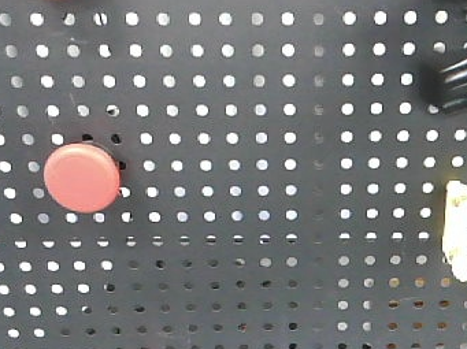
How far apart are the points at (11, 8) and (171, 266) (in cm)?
16.2
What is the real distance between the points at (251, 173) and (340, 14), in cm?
9.9
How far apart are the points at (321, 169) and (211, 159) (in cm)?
6.2
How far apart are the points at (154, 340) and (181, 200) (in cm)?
9.9
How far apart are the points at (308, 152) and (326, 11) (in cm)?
7.6
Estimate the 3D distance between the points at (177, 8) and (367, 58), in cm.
10.1
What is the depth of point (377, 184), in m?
0.39
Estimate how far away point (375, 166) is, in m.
0.38
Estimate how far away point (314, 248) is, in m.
0.41
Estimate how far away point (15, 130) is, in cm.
36.9
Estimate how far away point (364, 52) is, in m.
0.36
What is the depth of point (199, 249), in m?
0.40
